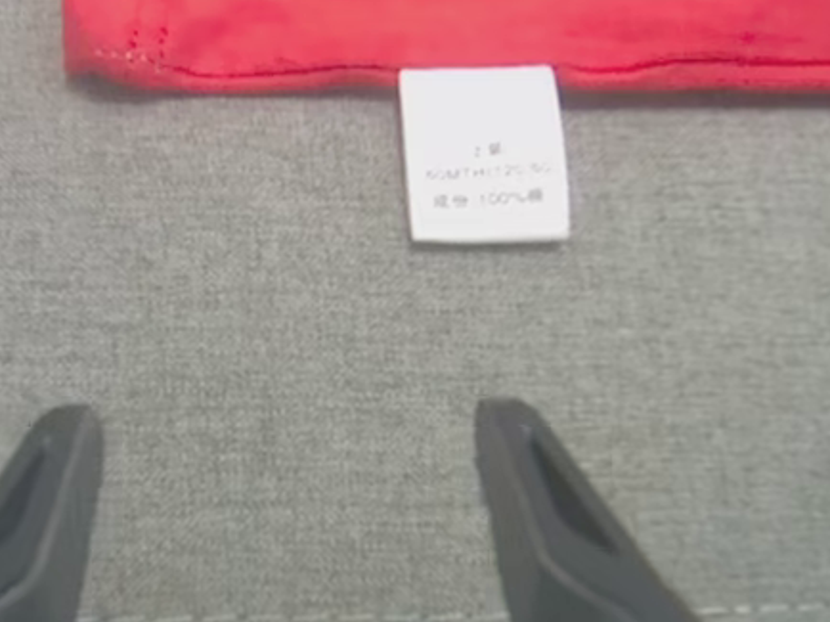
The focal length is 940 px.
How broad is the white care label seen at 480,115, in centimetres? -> I'd put it at 2.6 centimetres.
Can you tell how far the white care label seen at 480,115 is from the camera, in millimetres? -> It's roughly 154 millimetres from the lens.
